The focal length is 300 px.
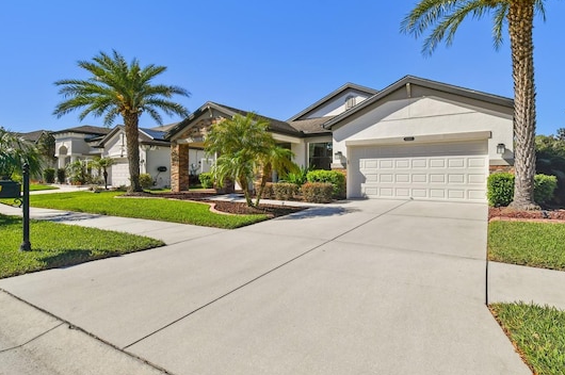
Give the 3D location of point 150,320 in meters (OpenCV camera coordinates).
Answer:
(-1.40, 1.43, 3.34)

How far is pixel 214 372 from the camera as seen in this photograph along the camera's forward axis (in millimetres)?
2444

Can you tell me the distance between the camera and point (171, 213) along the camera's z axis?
1025cm

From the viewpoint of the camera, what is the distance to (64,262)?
539cm

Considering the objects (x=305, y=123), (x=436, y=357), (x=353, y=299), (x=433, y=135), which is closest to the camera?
(x=436, y=357)

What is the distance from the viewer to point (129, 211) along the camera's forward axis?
10925 millimetres

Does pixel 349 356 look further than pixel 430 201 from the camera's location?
No

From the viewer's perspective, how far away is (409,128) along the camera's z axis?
1248 cm

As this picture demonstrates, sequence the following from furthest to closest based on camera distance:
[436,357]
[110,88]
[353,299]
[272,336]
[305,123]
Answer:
[305,123], [110,88], [353,299], [272,336], [436,357]

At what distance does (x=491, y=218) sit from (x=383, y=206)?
3737 mm

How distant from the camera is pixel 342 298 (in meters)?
3.62

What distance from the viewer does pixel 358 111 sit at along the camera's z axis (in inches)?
542

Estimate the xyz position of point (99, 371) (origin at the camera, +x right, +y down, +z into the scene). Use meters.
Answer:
(-1.49, 1.51, 2.60)

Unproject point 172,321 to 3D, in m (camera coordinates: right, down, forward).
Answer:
(-1.16, 1.42, 3.29)

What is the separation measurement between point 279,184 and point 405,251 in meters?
8.88

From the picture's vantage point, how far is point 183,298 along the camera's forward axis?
3.82 meters

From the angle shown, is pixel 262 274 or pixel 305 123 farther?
pixel 305 123

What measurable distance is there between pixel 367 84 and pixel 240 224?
16.5 metres

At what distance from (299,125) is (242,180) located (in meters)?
10.5

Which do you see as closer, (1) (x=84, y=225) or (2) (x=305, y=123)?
(1) (x=84, y=225)

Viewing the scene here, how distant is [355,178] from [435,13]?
734cm

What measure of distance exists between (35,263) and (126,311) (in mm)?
2884

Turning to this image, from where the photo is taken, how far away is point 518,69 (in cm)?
871
